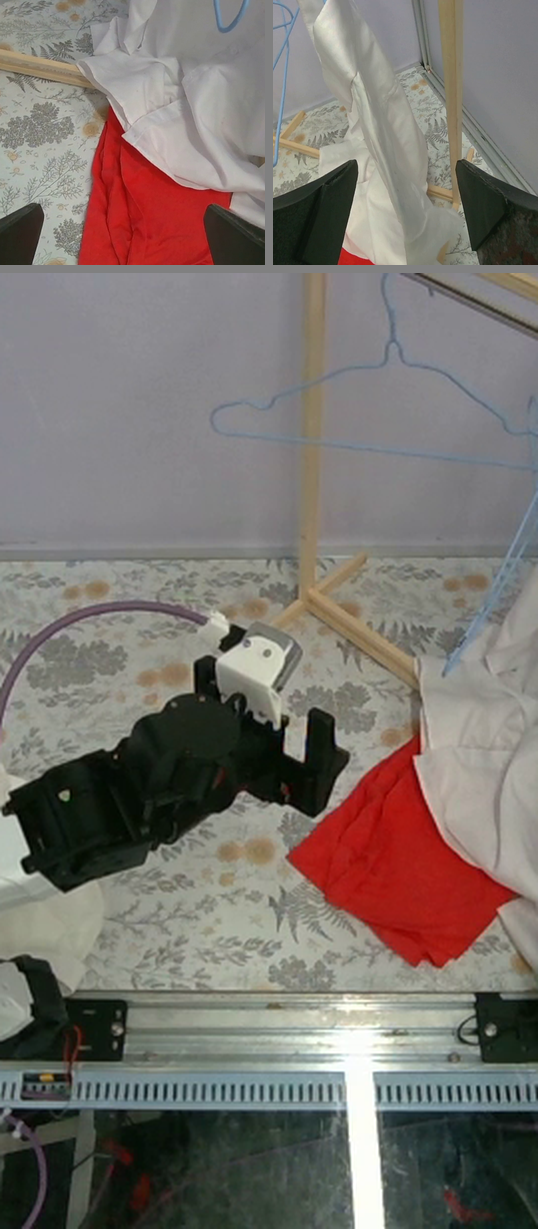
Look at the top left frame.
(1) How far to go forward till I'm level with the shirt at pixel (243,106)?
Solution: 12.5 in
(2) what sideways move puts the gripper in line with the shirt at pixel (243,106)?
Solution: right by 7.9 in
